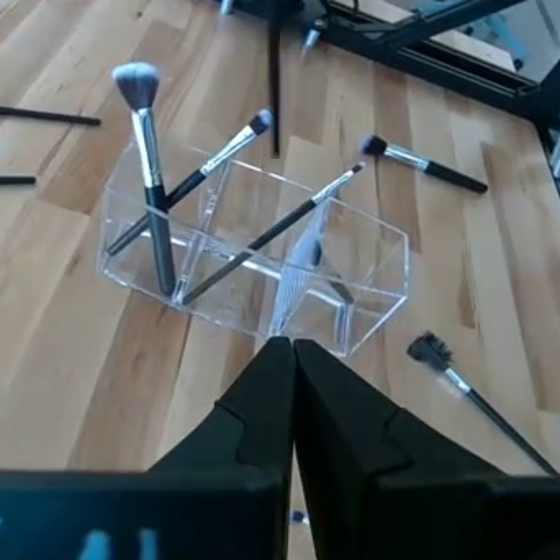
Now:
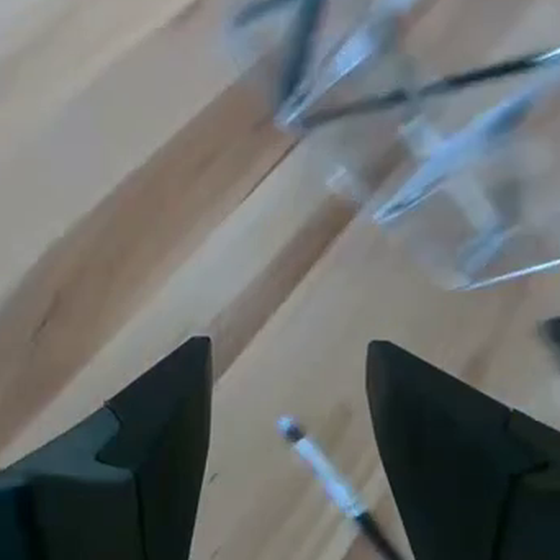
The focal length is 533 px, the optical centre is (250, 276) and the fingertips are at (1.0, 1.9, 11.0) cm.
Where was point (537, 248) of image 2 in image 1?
[377, 304]
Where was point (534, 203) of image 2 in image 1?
[355, 281]
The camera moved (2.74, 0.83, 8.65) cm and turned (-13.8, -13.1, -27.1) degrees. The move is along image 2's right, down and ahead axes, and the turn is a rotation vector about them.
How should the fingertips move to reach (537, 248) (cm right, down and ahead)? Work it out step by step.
Same point in image 1: (377, 304)
Lens distortion: small, but there's too little parallax to triangulate reliably
Estimated depth ≈ 29.4 cm
Right of the camera ≈ 16.0 cm
Down from the camera ≈ -1.6 cm
Offset = (right, down, depth) − fingertips = (16.0, -1.6, 29.4) − (1.0, 1.9, 11.0) = (15.0, -3.5, 18.4) cm
Between the fingers? no
